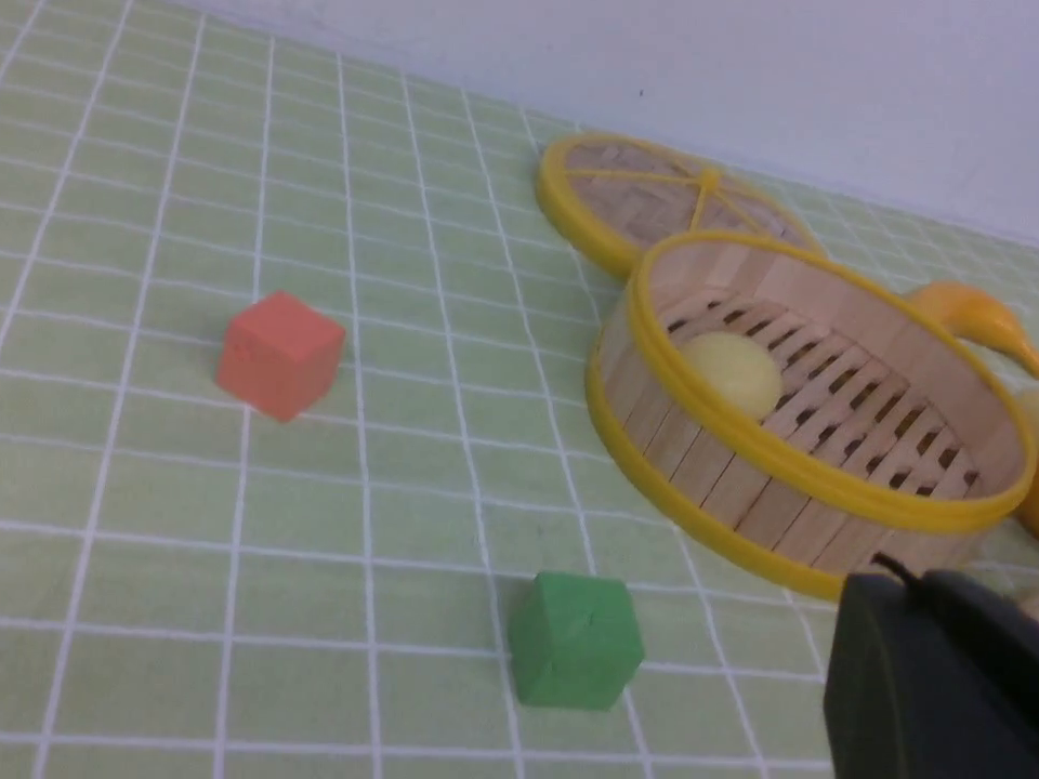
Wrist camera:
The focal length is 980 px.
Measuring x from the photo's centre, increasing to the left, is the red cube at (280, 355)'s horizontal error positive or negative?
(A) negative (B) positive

(B) positive

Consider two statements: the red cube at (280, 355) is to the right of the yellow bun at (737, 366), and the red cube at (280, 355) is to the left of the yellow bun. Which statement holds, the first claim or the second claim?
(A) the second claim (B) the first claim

(A) the second claim

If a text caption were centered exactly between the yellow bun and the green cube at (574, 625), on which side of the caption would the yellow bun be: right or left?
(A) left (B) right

(B) right

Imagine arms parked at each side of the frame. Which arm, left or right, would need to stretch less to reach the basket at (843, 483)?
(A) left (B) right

(B) right

